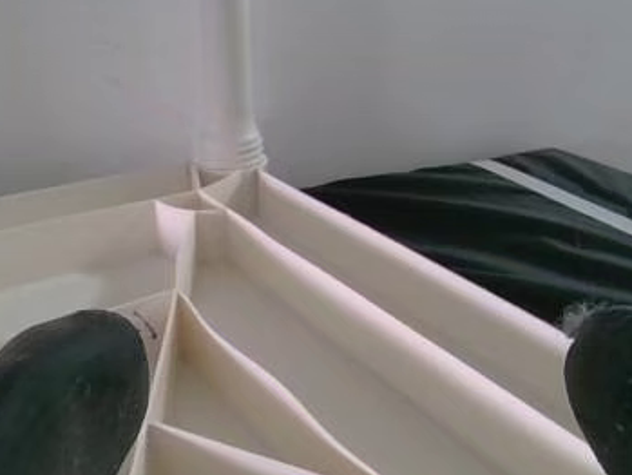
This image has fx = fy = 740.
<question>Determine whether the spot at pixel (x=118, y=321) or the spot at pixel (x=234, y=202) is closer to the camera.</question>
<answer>spot at pixel (x=118, y=321)</answer>
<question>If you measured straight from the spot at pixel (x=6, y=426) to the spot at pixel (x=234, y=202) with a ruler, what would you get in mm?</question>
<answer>399</answer>
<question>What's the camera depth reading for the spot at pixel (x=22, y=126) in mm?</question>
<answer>438</answer>
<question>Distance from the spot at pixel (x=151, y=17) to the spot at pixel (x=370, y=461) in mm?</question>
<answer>319</answer>
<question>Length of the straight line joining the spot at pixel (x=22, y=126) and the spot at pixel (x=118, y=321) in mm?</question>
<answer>388</answer>
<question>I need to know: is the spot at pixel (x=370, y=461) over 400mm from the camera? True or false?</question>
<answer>false</answer>
